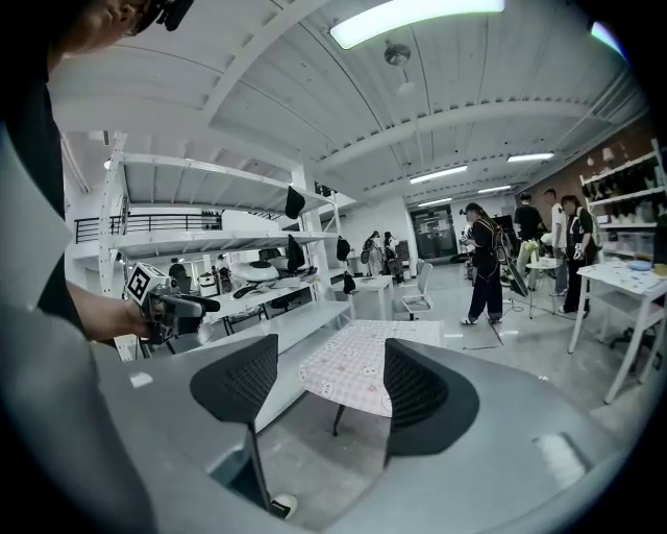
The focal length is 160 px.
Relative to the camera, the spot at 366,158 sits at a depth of 2590mm.
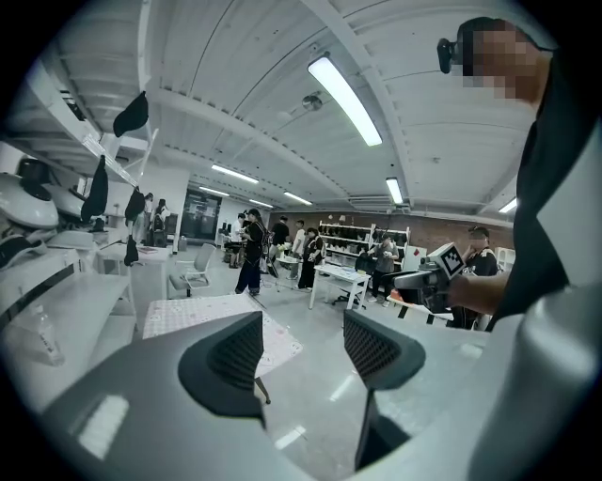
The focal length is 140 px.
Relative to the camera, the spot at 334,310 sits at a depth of 2372mm.
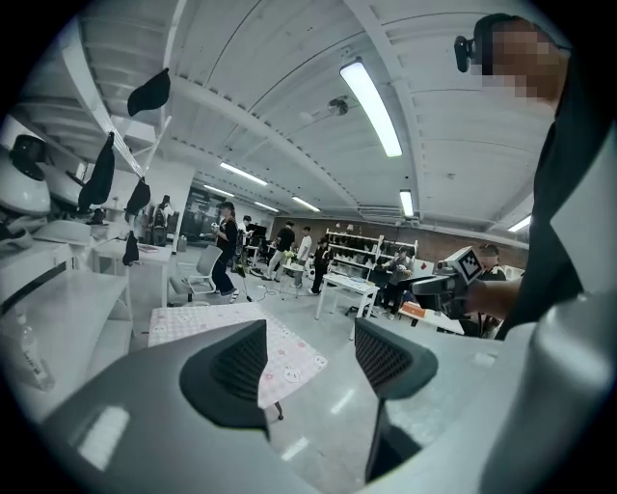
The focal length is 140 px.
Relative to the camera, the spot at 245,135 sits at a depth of 2136mm.
